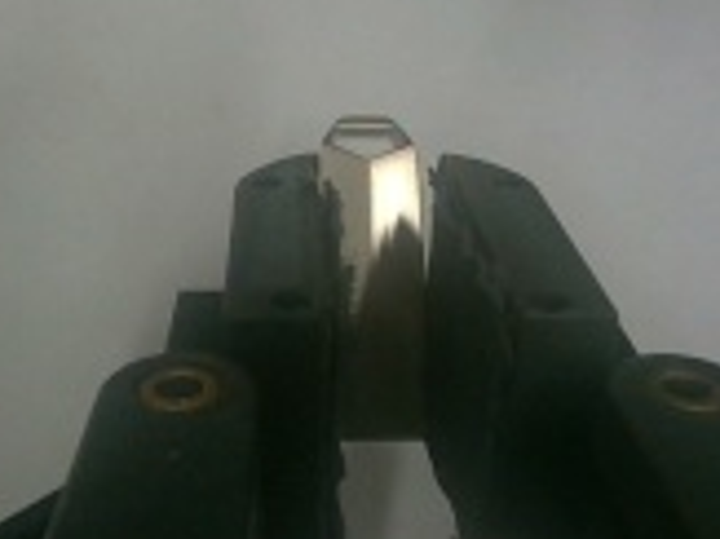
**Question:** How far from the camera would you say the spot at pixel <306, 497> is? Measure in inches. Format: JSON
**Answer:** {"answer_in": 3.1}

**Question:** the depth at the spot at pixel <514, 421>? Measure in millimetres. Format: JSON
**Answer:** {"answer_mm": 77}

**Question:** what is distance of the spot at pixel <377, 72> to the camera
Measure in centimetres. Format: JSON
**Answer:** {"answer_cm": 14.3}

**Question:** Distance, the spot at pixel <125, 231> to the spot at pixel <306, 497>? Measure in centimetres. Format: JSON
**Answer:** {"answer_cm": 6.7}

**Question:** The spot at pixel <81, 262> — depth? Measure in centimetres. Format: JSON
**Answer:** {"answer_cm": 13.2}

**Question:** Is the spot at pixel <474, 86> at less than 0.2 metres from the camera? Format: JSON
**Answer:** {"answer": true}

